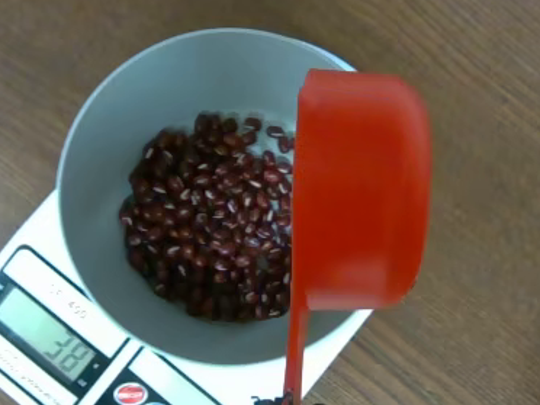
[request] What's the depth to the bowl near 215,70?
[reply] 18.4 cm, roughly.
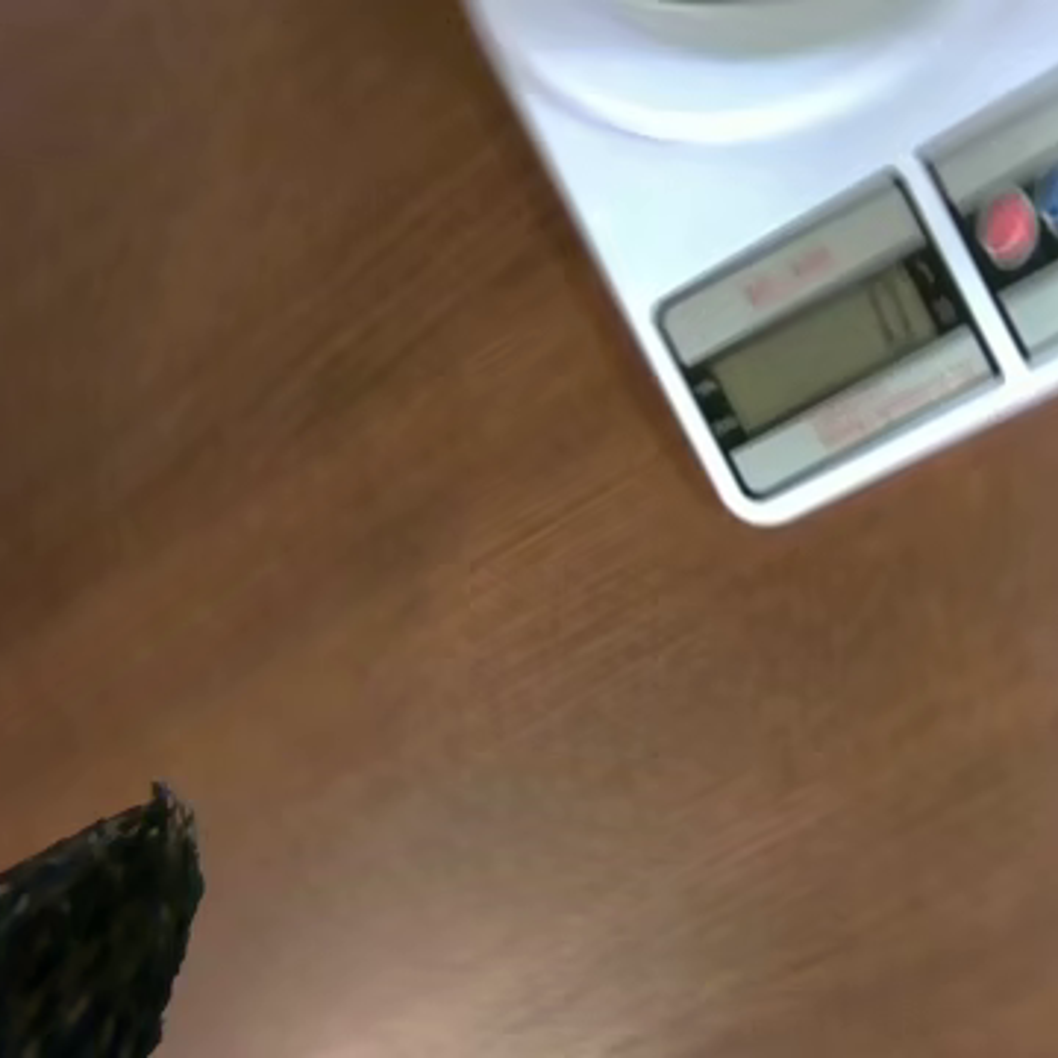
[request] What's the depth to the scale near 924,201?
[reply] 22.6 cm, roughly.
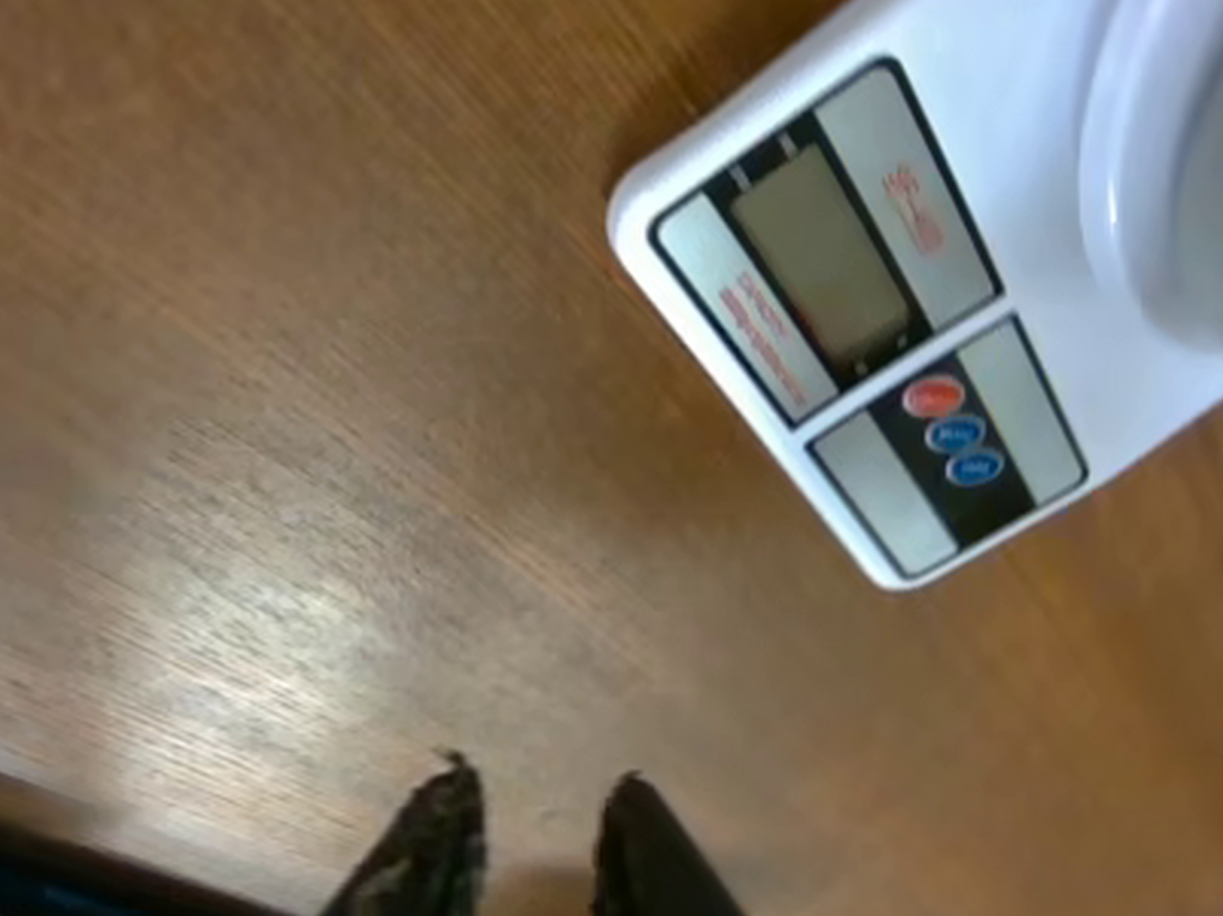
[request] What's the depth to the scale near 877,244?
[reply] 20.7 cm, roughly.
